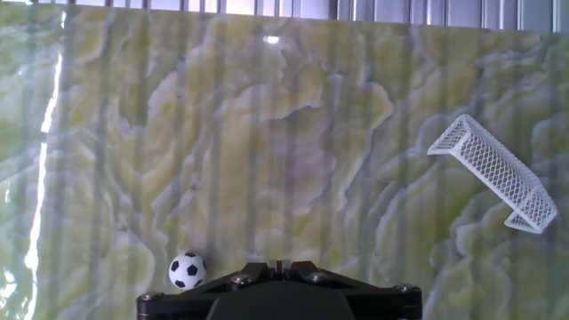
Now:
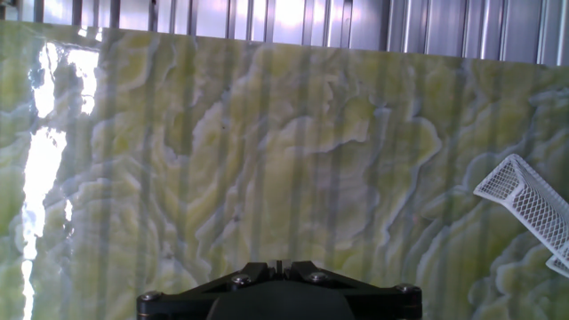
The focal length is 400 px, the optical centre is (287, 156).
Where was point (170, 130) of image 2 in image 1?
[125, 100]
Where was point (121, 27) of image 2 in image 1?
[78, 3]
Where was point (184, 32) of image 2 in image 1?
[139, 6]
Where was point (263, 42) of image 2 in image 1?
[217, 13]
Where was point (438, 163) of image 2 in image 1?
[392, 126]
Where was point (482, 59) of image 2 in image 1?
[428, 24]
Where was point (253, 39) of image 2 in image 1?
[207, 11]
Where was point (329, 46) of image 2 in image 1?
[281, 16]
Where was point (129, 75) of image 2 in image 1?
[85, 48]
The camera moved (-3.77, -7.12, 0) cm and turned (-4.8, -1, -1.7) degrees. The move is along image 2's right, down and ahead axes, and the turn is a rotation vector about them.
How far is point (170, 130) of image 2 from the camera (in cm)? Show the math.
In image 1: (125, 100)
Lens distortion: small
Corrected for the turn = (125, 100) rotated by (4.8, 1, 1.7) degrees = (133, 61)
Disparity in y = 61 − 130 = -69 px
Pixels from centre = 61 − 156 = -95 px
Depth = (focal length × move down − pixels from centre × move ahead) ÷ disparity = (400 × (-7.12) − (-95) × 0) ÷ (-69) = (-2848 − 0) ÷ (-69) = -2848 ÷ (-69) = 41.3 cm
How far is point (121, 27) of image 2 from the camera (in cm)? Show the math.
In image 1: (78, 3)
Lens distortion: small
Corrected for the turn = (78, 3) rotated by (4.8, 1, 1.7) degrees = (84, -41)
Disparity in y = -41 − 27 = -68 px
Pixels from centre = -41 − 156 = -197 px
Depth = (focal length × move down − pixels from centre × move ahead) ÷ disparity = (400 × (-7.12) − (-197) × 0) ÷ (-68) = (-2848 − 0) ÷ (-68) = -2848 ÷ (-68) = 41.9 cm
